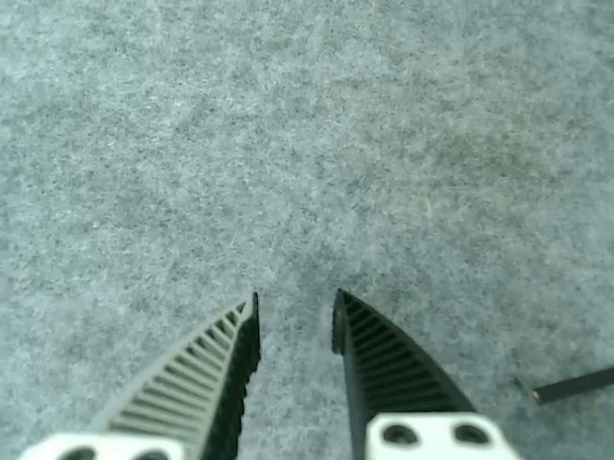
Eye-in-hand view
Q: How far away does pixel (x=300, y=368) sit from the point where this was shot? (Unit: millimeters) No need to be exact.
A: approx. 160 mm
Q: Can you tell how far pixel (x=413, y=424) is from the camera? (Unit: millimeters) No need to be exact.
A: approx. 73 mm
Q: distance from camera to pixel (x=507, y=47)? (Unit: millimeters) No need to be exact.
A: approx. 182 mm
Q: the depth at pixel (x=233, y=29)? (Unit: millimeters) No need to be exact.
A: approx. 182 mm
